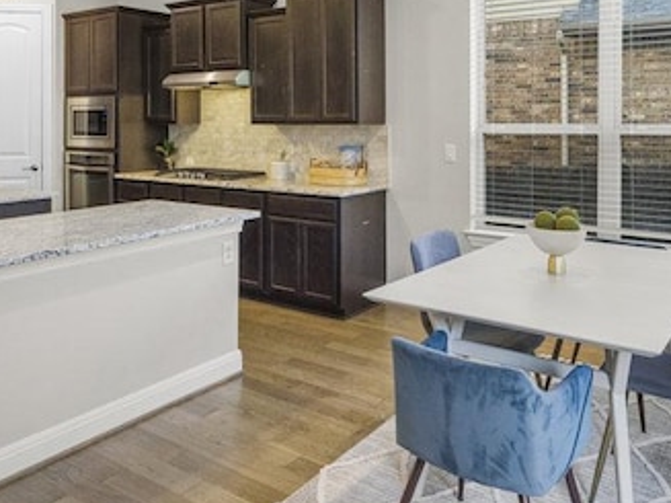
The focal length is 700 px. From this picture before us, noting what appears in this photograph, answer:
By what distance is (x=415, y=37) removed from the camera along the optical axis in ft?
16.0

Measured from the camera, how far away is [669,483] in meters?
2.63

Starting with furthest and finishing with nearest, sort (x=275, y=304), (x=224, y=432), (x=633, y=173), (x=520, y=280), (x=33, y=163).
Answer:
(x=33, y=163), (x=275, y=304), (x=633, y=173), (x=224, y=432), (x=520, y=280)

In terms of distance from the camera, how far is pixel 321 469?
276cm

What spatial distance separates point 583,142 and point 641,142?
0.34 metres

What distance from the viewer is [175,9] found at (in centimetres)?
572

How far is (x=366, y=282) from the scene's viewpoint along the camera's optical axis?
5047 mm

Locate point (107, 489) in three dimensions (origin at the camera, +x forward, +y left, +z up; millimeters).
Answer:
(2601, 829, -859)

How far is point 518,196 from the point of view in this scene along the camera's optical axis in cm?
466

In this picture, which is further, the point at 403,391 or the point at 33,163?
the point at 33,163

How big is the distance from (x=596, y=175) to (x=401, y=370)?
290 cm

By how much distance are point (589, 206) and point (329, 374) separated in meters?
1.96

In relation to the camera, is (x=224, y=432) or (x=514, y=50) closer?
(x=224, y=432)

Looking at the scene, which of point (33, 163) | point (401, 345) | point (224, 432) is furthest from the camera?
point (33, 163)

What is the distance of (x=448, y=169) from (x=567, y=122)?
857mm

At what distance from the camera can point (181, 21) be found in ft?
18.7

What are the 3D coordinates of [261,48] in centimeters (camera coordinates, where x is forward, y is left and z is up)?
(530, 57, 158)

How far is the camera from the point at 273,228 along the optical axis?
5.04 metres

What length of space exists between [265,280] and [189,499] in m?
2.69

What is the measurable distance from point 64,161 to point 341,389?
13.3 feet

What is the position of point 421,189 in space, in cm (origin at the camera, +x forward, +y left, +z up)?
(500, -62, 45)

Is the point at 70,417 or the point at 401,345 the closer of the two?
the point at 401,345

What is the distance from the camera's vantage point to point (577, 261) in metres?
2.90
